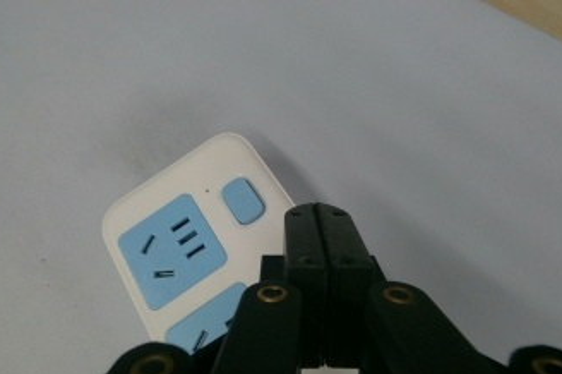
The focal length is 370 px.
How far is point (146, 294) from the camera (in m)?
0.136
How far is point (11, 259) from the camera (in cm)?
18.4
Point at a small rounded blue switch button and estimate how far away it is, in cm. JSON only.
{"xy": [244, 199], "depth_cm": 14.1}
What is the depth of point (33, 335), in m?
0.169
